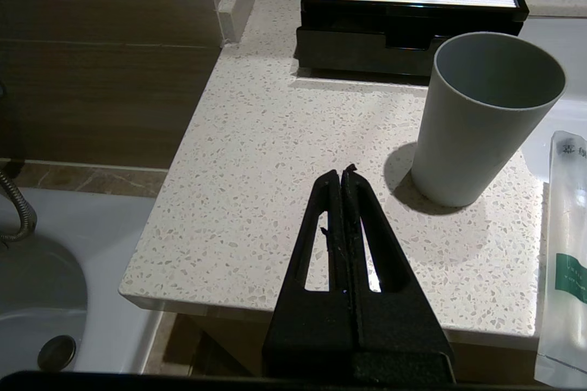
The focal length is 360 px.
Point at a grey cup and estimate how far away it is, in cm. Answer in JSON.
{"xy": [480, 114], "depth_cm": 21.4}
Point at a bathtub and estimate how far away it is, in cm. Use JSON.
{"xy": [23, 304], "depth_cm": 57.0}
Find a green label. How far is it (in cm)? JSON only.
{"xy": [572, 256], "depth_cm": 24.3}
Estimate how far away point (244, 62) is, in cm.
40.1
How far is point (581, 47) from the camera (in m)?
0.481
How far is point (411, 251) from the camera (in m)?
0.267
